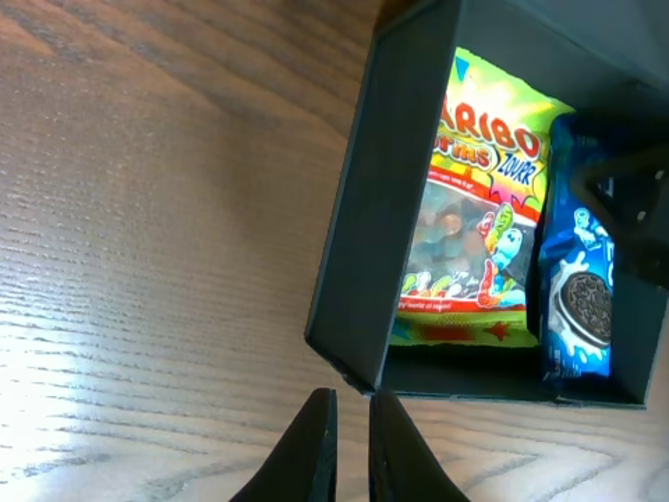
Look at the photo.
14 inches — is the surface at 134,133 closer than that to the camera?
A. Yes B. No
A
8 inches — is the surface at 573,134 closer than that to the camera?
A. No B. Yes
A
4.9 inches — is the surface at 331,142 closer than that to the camera?
A. Yes B. No
B
22 inches — is the surface at 573,377 closer than that to the camera?
A. No B. Yes
B
20 inches — is the surface at 478,268 closer than that to the camera?
A. No B. Yes
B
23 inches — is the surface at 322,36 closer than that to the camera?
A. Yes B. No
A
Depth reading at the surface at 155,339?
A. 20.1 inches B. 4.2 inches C. 9.2 inches D. 44.0 inches
C
